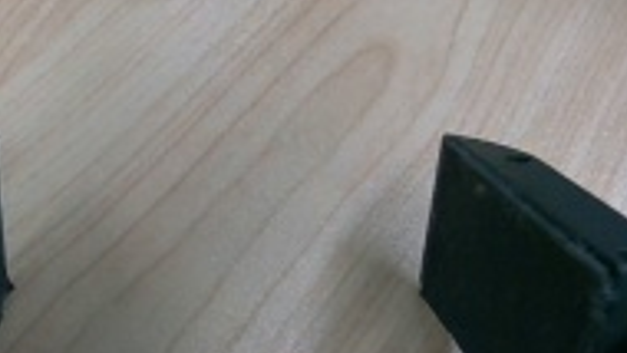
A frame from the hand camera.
**Looking at this photo, what's the depth of the spot at pixel (186, 338) in centimetres?**
10 cm

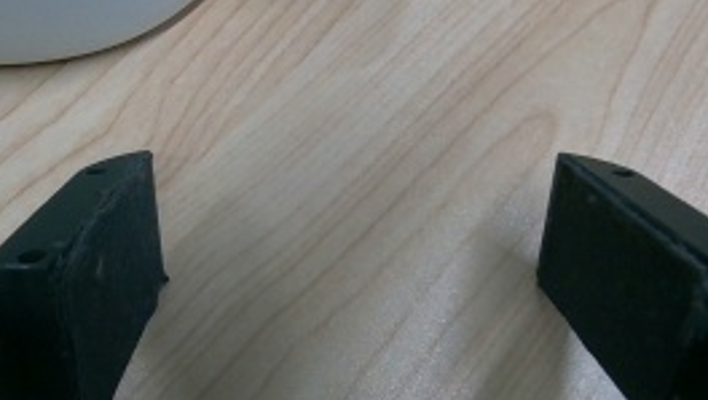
**Looking at this photo, what's the depth of the spot at pixel (484, 342) in centimetres?**
10 cm

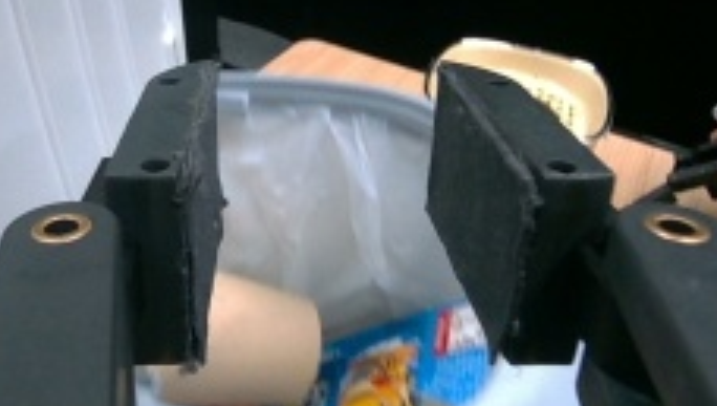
**Looking at this photo, what's the depth of the spot at pixel (319, 102) in centimetres?**
32 cm

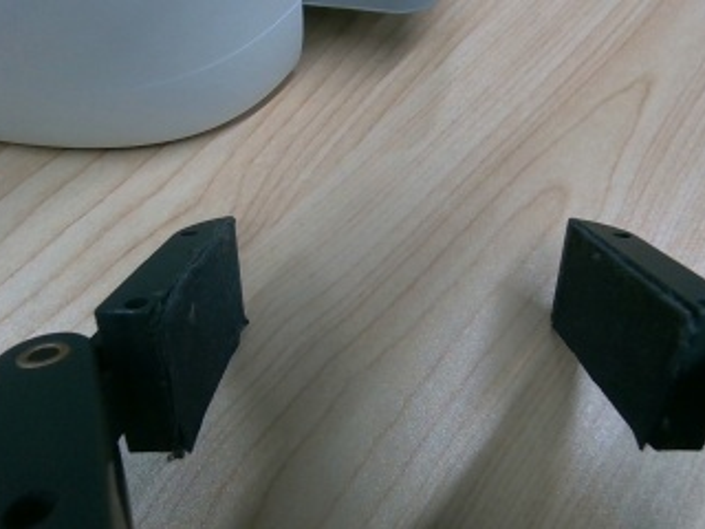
**Looking at this photo, what's the depth of the spot at pixel (100, 225) in centimetres?**
12 cm

